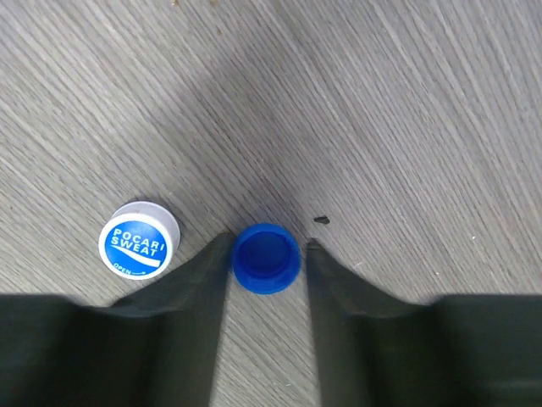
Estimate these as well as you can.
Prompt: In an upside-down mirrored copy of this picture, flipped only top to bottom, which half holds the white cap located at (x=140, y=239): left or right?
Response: left

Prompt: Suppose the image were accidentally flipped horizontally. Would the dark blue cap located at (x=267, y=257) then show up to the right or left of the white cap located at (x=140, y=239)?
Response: left

